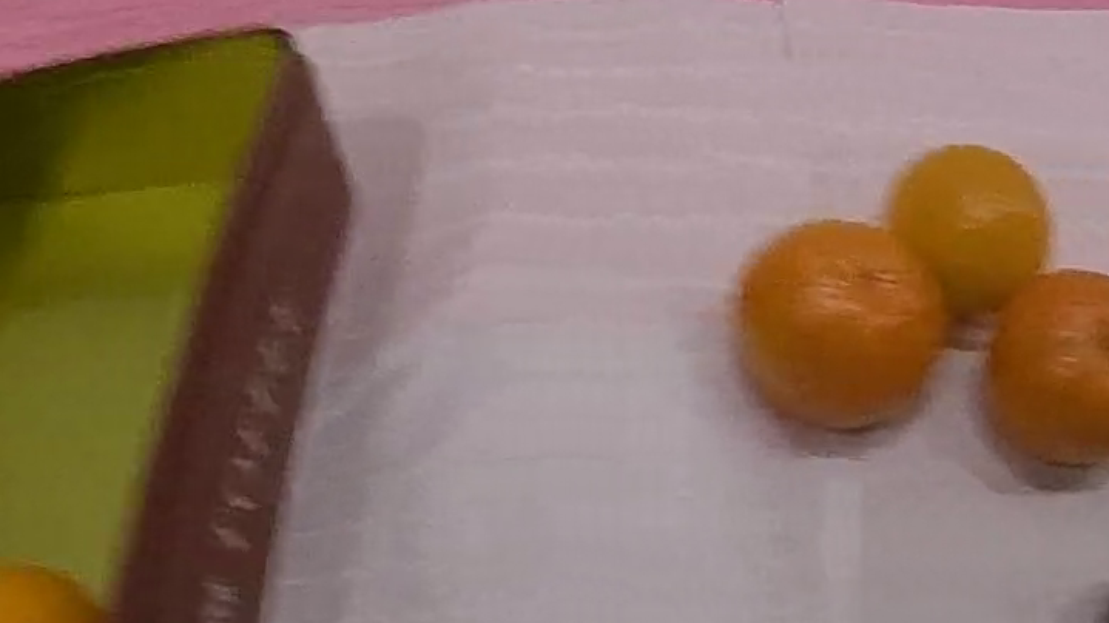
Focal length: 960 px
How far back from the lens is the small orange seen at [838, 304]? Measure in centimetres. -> 19.1cm
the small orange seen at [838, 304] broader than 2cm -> Yep
